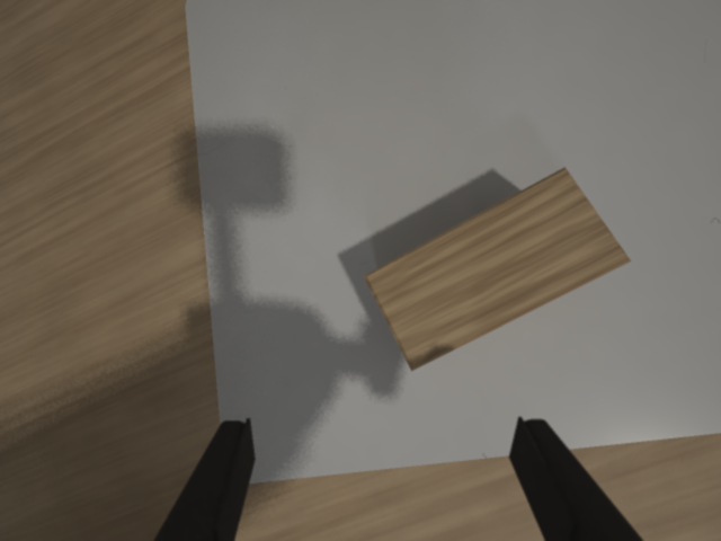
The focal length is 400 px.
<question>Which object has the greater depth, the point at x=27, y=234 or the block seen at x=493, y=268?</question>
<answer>That's the point at x=27, y=234.</answer>
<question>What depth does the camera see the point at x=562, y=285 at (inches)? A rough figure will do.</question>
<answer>The camera is 6 in from the point at x=562, y=285.</answer>
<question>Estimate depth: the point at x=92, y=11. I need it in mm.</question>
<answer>That's 295 mm.</answer>
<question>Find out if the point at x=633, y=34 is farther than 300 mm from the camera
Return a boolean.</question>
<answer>False</answer>
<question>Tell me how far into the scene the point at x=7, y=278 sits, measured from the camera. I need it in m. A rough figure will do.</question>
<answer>The camera is 0.27 m from the point at x=7, y=278.</answer>
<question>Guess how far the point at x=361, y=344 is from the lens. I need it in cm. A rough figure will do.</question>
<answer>The depth is 21 cm.</answer>
